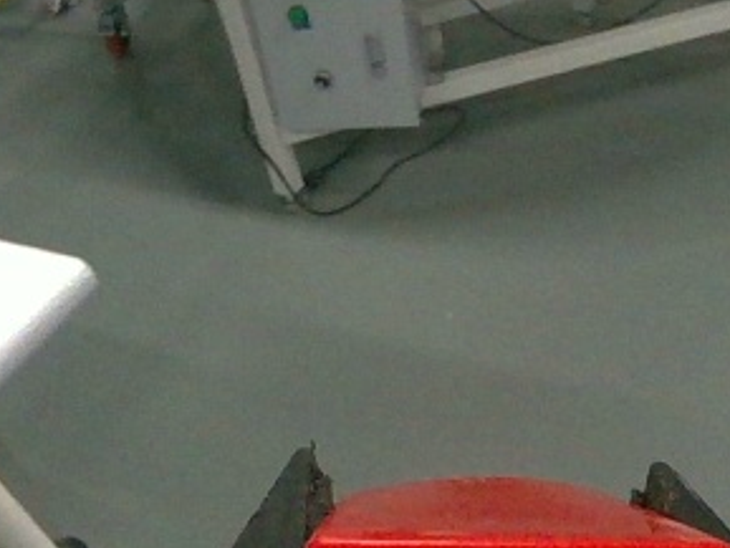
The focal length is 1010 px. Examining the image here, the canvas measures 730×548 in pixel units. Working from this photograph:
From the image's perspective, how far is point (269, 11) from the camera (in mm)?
1667

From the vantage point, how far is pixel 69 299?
599 millimetres

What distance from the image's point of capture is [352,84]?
1732 millimetres

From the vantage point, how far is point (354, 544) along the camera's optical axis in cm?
7.2

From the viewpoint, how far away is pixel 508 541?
0.233 feet

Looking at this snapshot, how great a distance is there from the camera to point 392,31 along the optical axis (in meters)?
1.662

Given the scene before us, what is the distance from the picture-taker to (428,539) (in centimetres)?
7.1

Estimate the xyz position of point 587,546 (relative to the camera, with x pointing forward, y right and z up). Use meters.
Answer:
(0.072, 0.016, -0.019)

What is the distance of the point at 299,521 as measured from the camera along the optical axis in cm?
8.3

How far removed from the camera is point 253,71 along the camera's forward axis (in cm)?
174.6
